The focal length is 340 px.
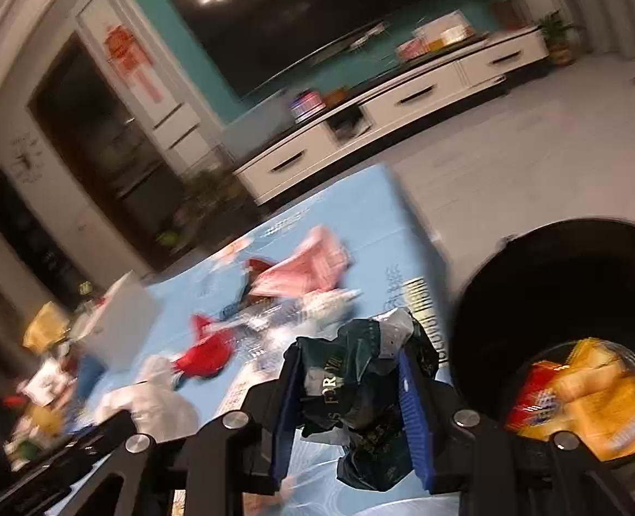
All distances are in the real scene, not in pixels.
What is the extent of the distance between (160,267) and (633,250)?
3.301 m

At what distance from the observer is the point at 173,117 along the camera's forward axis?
6.772 ft

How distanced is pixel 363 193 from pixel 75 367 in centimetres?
85.7

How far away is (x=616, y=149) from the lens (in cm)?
78.9

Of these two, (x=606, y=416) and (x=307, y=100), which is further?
(x=307, y=100)

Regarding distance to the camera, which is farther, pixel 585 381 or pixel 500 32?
pixel 500 32

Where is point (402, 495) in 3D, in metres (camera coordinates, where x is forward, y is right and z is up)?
(0.174, 0.051, -0.154)

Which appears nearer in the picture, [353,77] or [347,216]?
[347,216]

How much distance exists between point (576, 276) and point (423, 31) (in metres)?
2.032

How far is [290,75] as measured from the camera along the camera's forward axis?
1.901 metres

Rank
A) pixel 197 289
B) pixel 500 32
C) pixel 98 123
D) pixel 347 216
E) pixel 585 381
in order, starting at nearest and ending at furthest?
pixel 585 381 → pixel 347 216 → pixel 197 289 → pixel 500 32 → pixel 98 123

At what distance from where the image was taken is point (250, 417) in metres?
0.082

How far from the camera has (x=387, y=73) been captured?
1739 mm

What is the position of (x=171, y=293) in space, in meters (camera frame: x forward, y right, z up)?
(0.751, -0.349, -0.081)

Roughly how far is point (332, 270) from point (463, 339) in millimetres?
175

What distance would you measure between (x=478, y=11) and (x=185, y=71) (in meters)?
1.932

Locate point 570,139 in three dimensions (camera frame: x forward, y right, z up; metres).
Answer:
(0.984, 0.968, 0.480)

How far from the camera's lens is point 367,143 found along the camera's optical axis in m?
1.868

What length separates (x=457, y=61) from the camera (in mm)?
1527

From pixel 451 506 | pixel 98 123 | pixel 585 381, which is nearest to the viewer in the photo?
pixel 451 506

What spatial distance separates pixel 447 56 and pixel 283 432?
1979mm

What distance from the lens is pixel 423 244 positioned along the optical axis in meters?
0.387

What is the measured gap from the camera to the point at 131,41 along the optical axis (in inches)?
67.55
